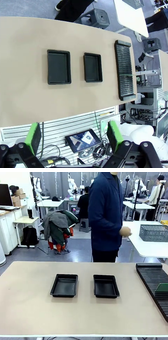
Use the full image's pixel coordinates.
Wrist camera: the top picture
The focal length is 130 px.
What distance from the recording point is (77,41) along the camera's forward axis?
78.2cm

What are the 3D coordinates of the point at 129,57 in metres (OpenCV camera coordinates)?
(0.407, -0.228, 1.049)

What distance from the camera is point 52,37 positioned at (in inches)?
27.13

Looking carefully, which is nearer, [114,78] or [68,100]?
[68,100]

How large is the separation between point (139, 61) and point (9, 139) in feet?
9.555

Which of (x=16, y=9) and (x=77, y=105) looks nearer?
(x=77, y=105)

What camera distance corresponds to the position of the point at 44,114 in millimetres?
650

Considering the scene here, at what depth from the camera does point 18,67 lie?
580 millimetres

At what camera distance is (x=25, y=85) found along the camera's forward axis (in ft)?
1.968

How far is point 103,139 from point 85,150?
7.63 inches

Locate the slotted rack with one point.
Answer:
(124, 71)

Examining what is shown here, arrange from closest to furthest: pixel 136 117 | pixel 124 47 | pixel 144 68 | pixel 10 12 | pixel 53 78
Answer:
pixel 53 78, pixel 124 47, pixel 10 12, pixel 136 117, pixel 144 68

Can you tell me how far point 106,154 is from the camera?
3.550 feet

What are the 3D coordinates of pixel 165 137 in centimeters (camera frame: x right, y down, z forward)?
(156.4, 99.5, 190.6)

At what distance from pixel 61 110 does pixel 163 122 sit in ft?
6.116

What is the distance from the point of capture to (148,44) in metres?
2.848

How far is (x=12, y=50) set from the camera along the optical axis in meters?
0.562

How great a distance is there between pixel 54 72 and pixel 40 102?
0.181 meters
